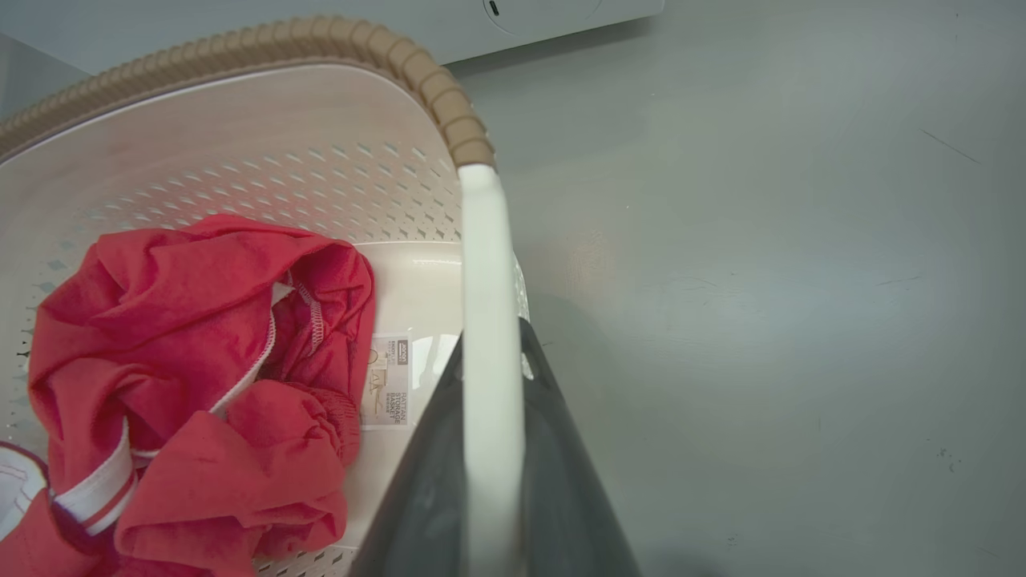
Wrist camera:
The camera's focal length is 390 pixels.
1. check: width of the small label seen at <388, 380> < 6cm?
yes
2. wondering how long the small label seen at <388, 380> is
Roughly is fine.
5cm
